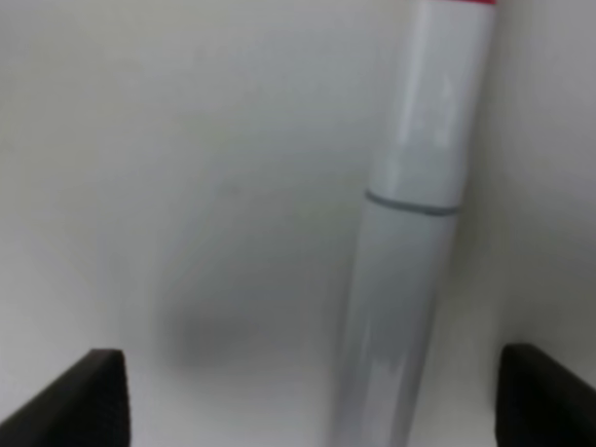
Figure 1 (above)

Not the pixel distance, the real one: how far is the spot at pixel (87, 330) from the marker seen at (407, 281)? 7.2 centimetres
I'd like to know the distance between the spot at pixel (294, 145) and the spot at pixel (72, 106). 4.5 centimetres
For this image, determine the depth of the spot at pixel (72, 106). 12.3 centimetres
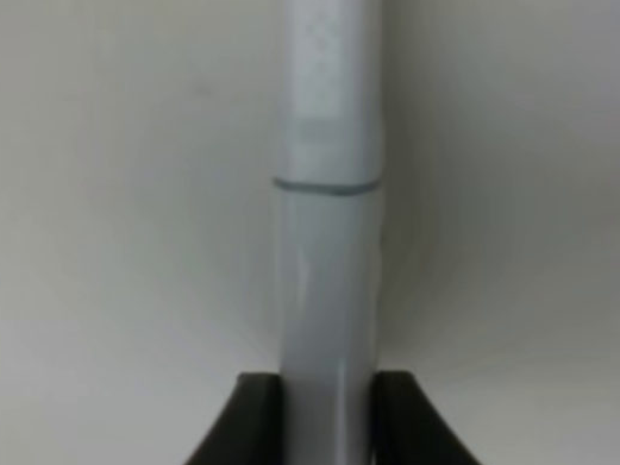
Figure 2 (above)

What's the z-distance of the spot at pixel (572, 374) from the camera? 14.0 centimetres
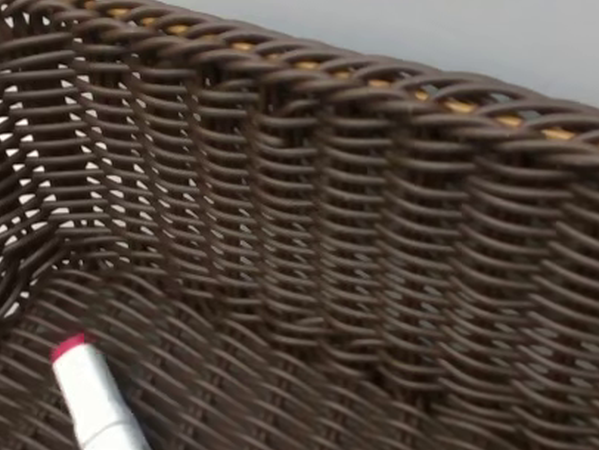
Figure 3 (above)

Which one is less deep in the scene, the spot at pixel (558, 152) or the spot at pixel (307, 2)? the spot at pixel (558, 152)
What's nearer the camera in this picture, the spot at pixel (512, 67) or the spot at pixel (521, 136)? the spot at pixel (521, 136)
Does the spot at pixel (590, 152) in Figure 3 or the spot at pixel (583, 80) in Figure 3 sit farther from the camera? the spot at pixel (583, 80) in Figure 3
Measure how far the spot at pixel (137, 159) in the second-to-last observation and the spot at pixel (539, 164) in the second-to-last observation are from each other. 7.2 centimetres
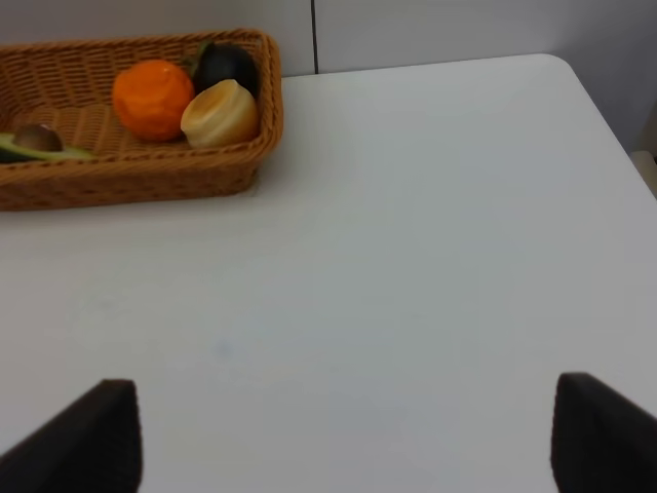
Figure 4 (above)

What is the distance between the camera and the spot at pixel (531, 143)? 55.8 centimetres
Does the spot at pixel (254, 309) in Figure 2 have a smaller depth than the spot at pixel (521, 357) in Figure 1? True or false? false
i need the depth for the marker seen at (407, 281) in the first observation 11.9 centimetres
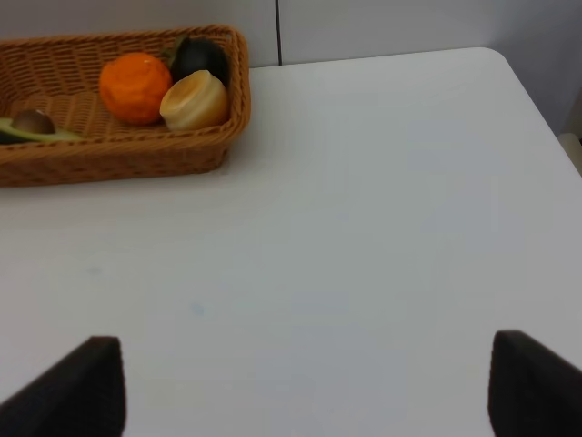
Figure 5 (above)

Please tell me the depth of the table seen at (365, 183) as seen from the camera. 51.3 centimetres
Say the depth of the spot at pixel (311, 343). 40.6 centimetres
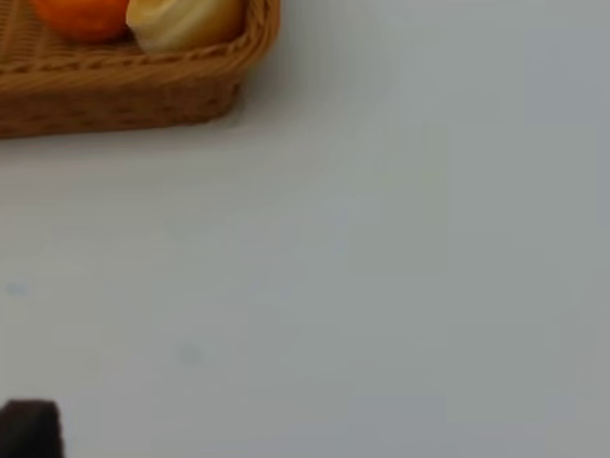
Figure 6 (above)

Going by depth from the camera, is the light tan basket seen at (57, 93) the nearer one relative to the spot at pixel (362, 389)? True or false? false
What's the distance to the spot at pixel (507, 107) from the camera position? 52.3 centimetres
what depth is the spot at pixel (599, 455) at 38.5 centimetres
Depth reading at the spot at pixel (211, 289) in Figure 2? 13.8 centimetres
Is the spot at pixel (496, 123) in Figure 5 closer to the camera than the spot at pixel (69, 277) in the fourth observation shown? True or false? false
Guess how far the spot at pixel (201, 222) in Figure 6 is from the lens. 48.8 centimetres
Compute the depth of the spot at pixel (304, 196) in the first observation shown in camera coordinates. 12.5 centimetres
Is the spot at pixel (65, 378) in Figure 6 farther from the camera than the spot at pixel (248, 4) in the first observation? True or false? true
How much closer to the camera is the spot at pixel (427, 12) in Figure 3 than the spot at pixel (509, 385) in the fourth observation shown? 5.7 centimetres
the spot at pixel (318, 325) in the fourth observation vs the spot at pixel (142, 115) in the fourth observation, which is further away the spot at pixel (142, 115) in the fourth observation
